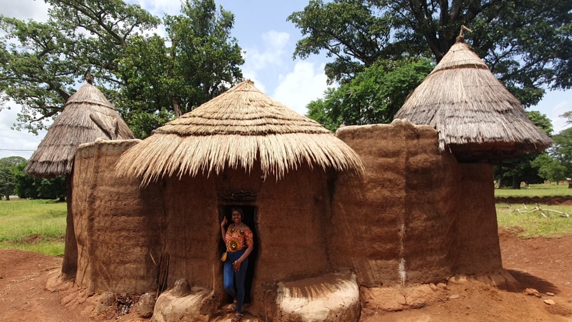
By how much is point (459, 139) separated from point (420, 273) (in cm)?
206

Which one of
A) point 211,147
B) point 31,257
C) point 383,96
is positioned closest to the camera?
point 211,147

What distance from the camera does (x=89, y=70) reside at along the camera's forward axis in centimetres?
815

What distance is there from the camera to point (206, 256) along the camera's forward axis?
15.4ft

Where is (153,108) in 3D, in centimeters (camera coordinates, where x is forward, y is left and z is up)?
(1414, 571, 227)

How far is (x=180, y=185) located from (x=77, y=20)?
54.0 feet

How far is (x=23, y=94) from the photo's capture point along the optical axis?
1427 centimetres

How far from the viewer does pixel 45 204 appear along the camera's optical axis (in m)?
23.6

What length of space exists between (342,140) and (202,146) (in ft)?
6.79

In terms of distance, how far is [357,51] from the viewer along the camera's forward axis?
1636 centimetres

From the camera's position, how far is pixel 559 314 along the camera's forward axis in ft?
14.9

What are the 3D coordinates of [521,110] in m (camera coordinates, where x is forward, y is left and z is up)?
(5.25, -3.77, 0.80)

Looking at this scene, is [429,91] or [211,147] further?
[429,91]

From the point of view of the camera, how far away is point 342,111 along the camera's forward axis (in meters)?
12.1

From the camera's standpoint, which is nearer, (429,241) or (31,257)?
(429,241)

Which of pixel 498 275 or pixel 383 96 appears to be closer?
pixel 498 275

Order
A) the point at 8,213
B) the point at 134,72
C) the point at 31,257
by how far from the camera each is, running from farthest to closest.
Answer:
the point at 8,213
the point at 134,72
the point at 31,257

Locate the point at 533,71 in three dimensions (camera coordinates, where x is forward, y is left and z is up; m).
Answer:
(14.02, -10.58, 3.83)

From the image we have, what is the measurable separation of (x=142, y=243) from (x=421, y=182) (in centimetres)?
442

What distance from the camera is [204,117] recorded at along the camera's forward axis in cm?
494

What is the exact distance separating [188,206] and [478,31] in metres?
14.1

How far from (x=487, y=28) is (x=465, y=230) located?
37.3 ft

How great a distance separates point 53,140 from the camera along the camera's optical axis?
21.8 ft
